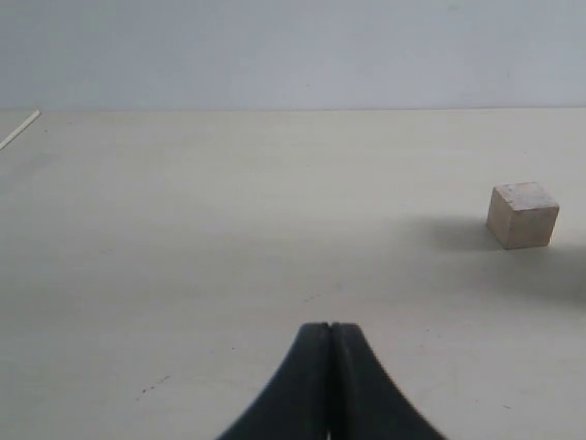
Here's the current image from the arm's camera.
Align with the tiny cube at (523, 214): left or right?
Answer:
right
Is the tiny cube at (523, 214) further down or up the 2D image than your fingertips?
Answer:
up
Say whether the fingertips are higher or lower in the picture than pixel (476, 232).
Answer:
lower
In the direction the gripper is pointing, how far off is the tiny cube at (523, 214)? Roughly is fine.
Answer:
~11 inches
